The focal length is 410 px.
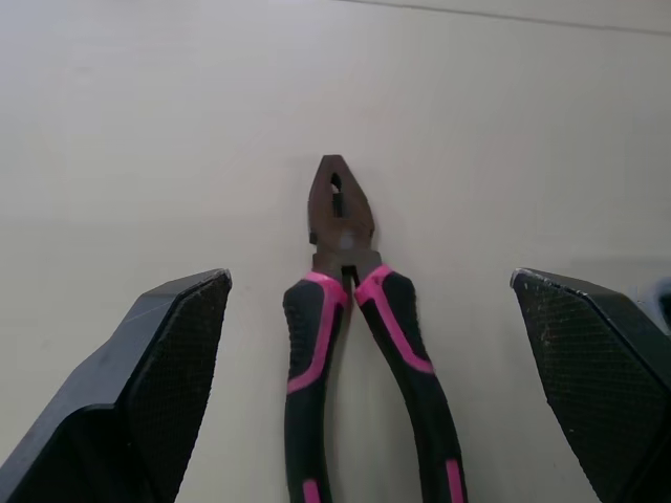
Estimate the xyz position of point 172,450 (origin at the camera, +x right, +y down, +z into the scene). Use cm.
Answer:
(-2.7, 3.3, 6.7)

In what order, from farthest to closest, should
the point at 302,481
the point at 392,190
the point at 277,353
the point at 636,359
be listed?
the point at 392,190, the point at 277,353, the point at 302,481, the point at 636,359

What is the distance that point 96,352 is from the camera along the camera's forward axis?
0.062 m

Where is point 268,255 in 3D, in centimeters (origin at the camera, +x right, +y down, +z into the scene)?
(-2.7, 0.2, 16.8)

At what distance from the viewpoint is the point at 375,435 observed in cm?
14.0

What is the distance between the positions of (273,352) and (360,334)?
33 mm

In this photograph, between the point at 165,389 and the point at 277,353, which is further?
the point at 277,353

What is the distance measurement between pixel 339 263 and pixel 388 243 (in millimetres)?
30

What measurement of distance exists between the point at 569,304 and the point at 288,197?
0.419 ft

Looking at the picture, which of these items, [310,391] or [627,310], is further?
[310,391]

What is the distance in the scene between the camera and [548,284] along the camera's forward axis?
0.087 meters

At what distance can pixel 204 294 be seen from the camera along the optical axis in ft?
0.273

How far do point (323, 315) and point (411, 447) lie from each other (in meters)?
0.054

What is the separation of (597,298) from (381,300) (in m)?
0.083

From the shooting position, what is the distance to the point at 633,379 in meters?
0.061

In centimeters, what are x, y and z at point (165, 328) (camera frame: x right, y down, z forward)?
(-2.8, 1.3, 6.6)

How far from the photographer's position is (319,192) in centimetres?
17.8

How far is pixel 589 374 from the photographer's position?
0.235ft

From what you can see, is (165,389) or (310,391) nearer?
(165,389)

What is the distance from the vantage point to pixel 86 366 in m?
0.060

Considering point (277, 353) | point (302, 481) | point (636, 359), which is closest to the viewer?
point (636, 359)

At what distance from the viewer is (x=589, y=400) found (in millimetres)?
72

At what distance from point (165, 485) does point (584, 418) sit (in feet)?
0.241
